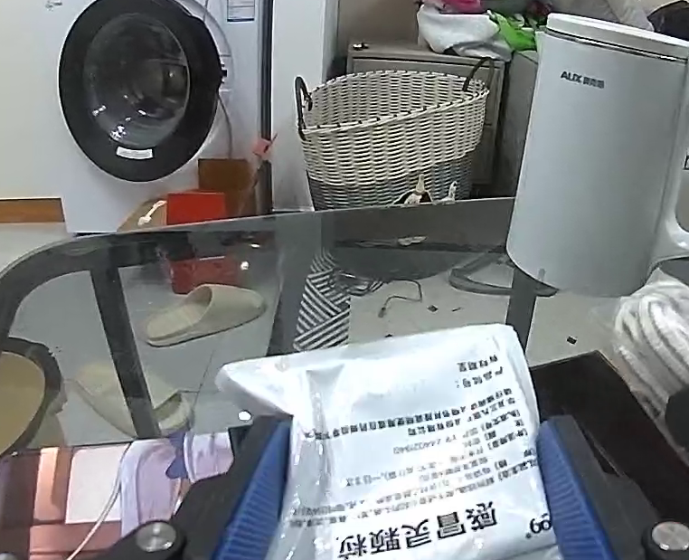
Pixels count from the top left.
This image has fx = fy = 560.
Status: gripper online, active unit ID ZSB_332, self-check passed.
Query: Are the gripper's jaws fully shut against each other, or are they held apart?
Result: The jaws are held apart, with a packet between them.
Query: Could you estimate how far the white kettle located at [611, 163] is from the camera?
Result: 39.0 cm
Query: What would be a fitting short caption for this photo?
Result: Gripper holding a white packet above a glass table
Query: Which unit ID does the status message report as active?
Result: The active unit ID is ZSB_332.
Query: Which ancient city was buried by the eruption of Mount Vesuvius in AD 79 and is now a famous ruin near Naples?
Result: Pompeii was buried by that eruption.
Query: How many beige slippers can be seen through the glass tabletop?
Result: Two beige slippers can be seen through the glass.
